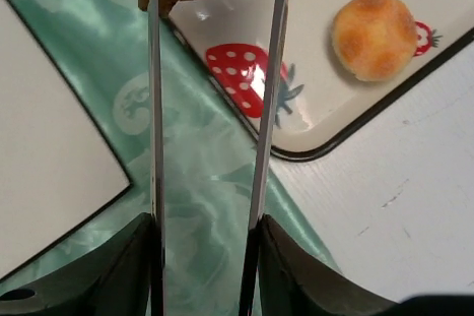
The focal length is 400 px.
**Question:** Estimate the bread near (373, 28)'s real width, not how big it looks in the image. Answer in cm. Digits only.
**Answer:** 6.3

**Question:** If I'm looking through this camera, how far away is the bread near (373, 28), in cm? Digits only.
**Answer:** 29.8

